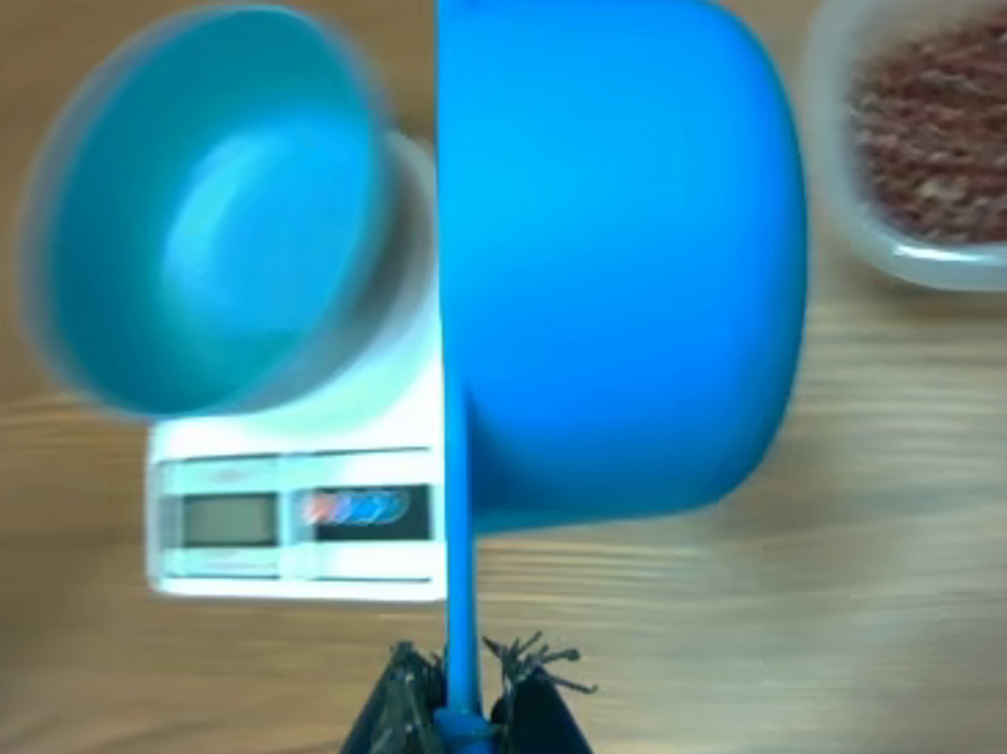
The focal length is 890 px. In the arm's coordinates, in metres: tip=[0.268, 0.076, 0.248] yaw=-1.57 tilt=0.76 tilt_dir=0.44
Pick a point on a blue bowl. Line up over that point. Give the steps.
Blue bowl: at (209, 187)
Going straight down, the gripper lands at: (750, 634)
Offset right in the image ≈ -0.228 m
Offset up in the image ≈ 0.196 m
Image right, in the arm's axes = (cos(yaw), sin(yaw)) = (cos(-1.57), sin(-1.57)) = (0.001, -1.000)
Image up, in the arm's axes = (-sin(yaw), cos(yaw)) = (1.000, 0.001)
Move = offset right · image right + offset up · image up = -0.228 · (0.001, -1.000) + 0.196 · (1.000, 0.001) = (0.196, 0.228) m
New position = tip + move = (0.268, 0.076) + (0.196, 0.228) = (0.464, 0.304) m
Length of the move = √(0.196² + 0.228²) = 0.301 m
Lined up to begin with (within 0.02 m)? 0.301 ≥ 0.02, so no
